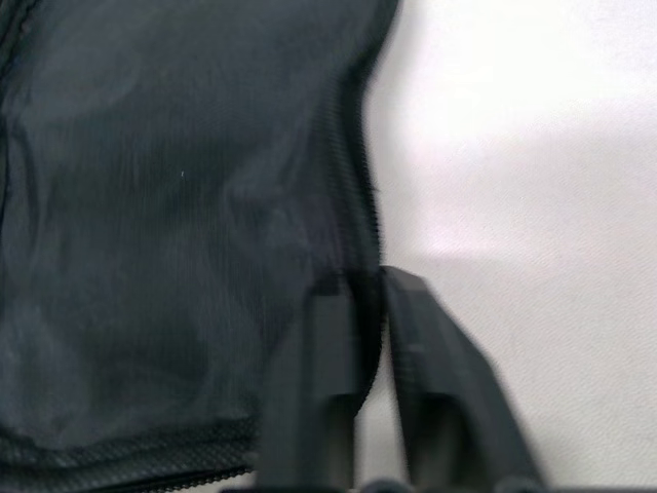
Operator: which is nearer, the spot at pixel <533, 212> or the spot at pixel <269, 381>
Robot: spot at pixel <269, 381>
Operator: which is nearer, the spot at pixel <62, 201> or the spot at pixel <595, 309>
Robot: spot at pixel <595, 309>
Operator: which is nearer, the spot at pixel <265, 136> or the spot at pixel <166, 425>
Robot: spot at pixel <166, 425>
